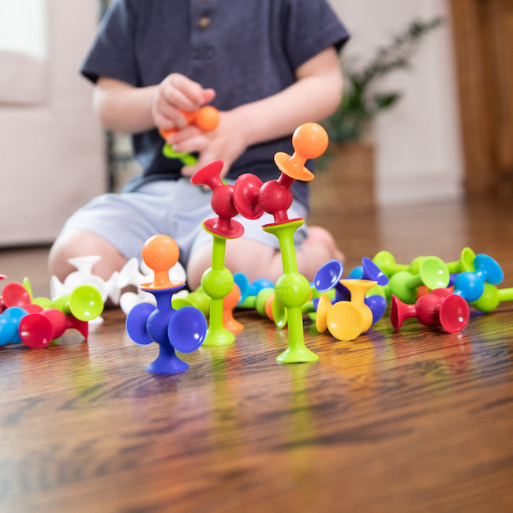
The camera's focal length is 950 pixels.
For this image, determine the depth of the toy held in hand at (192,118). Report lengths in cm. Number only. 91.2
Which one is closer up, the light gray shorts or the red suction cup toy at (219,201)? red suction cup toy
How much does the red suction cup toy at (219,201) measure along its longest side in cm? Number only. 5.1
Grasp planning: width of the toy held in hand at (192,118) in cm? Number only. 4.7
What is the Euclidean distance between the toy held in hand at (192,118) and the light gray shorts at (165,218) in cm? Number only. 11.1
